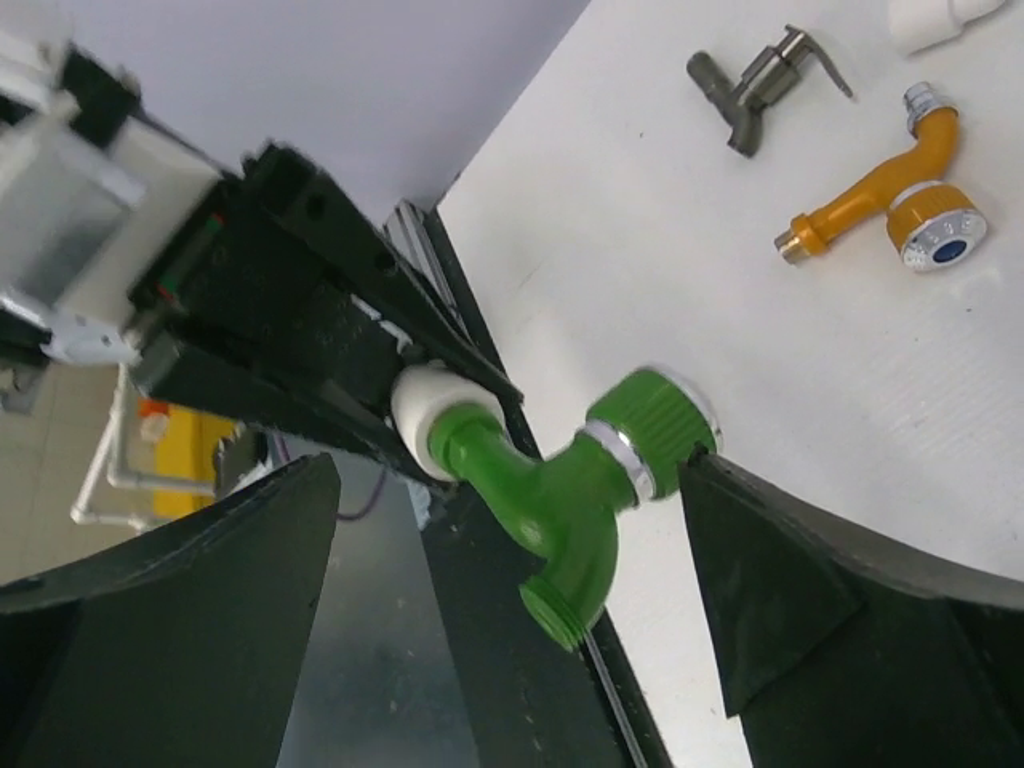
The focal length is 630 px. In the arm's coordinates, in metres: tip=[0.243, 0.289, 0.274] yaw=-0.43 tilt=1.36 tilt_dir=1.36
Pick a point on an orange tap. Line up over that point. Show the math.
Orange tap: at (936, 224)
Spot straight below the gripper: (606, 491)
Gap right in the picture ≈ 0.073 m
Gap up in the picture ≈ 0.149 m
Picture right, in the arm's axes = (cos(yaw), sin(yaw)) = (cos(-0.43), sin(-0.43)) = (0.909, -0.417)
Picture up, in the arm's axes = (-sin(yaw), cos(yaw)) = (0.417, 0.909)
Move = gap right × picture right + gap up × picture up = 0.073 × (0.909, -0.417) + 0.149 × (0.417, 0.909) = (0.128, 0.105) m
Target = tip + move = (0.243, 0.289) + (0.128, 0.105) = (0.371, 0.394) m
Distance to move = √(0.128² + 0.105²) = 0.166 m
Lined up to begin with (within 0.02 m)? 0.166 ≥ 0.02, so no
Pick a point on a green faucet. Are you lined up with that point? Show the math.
Green faucet: at (556, 504)
Spot straight below the gripper: (606, 491)
Gap right in the picture ≈ -0.011 m
Gap up in the picture ≈ -0.004 m
Picture right, in the arm's axes = (cos(yaw), sin(yaw)) = (cos(-0.43), sin(-0.43)) = (0.909, -0.417)
Picture up, in the arm's axes = (-sin(yaw), cos(yaw)) = (0.417, 0.909)
Move = gap right × picture right + gap up × picture up = -0.011 × (0.909, -0.417) + (-0.004) × (0.417, 0.909) = (-0.012, 0.001) m
Target = tip + move = (0.243, 0.289) + (-0.012, 0.001) = (0.231, 0.290) m
Distance to move = √((-0.012)² + 0.001²) = 0.012 m
Lined up (within 0.02 m)? 0.012 < 0.02, so yes
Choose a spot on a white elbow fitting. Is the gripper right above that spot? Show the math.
White elbow fitting: at (919, 23)
Spot straight below the gripper: (606, 491)
Gap right in the picture ≈ 0.093 m
Gap up in the picture ≈ 0.277 m
Picture right, in the arm's axes = (cos(yaw), sin(yaw)) = (cos(-0.43), sin(-0.43)) = (0.909, -0.417)
Picture up, in the arm's axes = (-sin(yaw), cos(yaw)) = (0.417, 0.909)
Move = gap right × picture right + gap up × picture up = 0.093 × (0.909, -0.417) + 0.277 × (0.417, 0.909) = (0.200, 0.213) m
Target = tip + move = (0.243, 0.289) + (0.200, 0.213) = (0.443, 0.502) m
Distance to move = √(0.200² + 0.213²) = 0.292 m
Lined up (within 0.02 m)? 0.292 ≥ 0.02, so no
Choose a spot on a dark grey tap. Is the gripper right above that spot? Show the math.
Dark grey tap: at (773, 72)
Spot straight below the gripper: (606, 491)
Gap right in the picture ≈ 0.014 m
Gap up in the picture ≈ 0.309 m
Picture right, in the arm's axes = (cos(yaw), sin(yaw)) = (cos(-0.43), sin(-0.43)) = (0.909, -0.417)
Picture up, in the arm's axes = (-sin(yaw), cos(yaw)) = (0.417, 0.909)
Move = gap right × picture right + gap up × picture up = 0.014 × (0.909, -0.417) + 0.309 × (0.417, 0.909) = (0.142, 0.275) m
Target = tip + move = (0.243, 0.289) + (0.142, 0.275) = (0.385, 0.564) m
Distance to move = √(0.142² + 0.275²) = 0.309 m
Lined up (within 0.02 m)? 0.309 ≥ 0.02, so no
